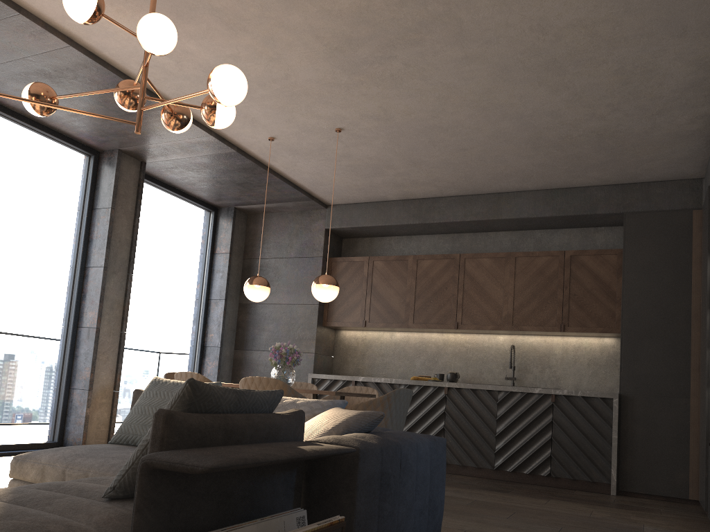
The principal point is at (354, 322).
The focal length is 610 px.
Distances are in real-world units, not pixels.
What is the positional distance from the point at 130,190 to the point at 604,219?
194 inches

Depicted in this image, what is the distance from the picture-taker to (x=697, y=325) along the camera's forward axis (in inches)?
224

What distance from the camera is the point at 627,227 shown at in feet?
19.9

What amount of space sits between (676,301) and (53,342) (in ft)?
19.4

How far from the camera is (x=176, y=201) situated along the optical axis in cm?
729

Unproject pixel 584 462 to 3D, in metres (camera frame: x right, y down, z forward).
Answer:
(2.21, 1.35, 5.89)

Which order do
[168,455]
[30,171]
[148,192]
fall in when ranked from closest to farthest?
1. [168,455]
2. [30,171]
3. [148,192]

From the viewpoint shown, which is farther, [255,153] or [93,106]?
[255,153]

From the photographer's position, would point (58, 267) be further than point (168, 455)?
Yes

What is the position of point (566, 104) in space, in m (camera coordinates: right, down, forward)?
(1.60, -1.65, 4.63)

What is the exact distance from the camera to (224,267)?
25.4ft

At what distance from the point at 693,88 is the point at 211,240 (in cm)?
553

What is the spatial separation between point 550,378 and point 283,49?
14.4 ft

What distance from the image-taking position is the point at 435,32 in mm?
3850

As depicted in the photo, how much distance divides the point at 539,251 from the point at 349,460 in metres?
4.85

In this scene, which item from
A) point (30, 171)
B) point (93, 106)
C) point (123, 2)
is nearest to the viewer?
point (123, 2)

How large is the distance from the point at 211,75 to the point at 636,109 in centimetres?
334

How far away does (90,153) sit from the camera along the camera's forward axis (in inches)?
241

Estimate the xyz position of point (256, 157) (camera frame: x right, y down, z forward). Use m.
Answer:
(-1.00, -1.67, 6.20)

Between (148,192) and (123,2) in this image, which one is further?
(148,192)

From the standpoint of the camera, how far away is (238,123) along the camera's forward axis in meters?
5.42

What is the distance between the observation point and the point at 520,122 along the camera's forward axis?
4.99 m

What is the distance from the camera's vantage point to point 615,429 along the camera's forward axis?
578 centimetres
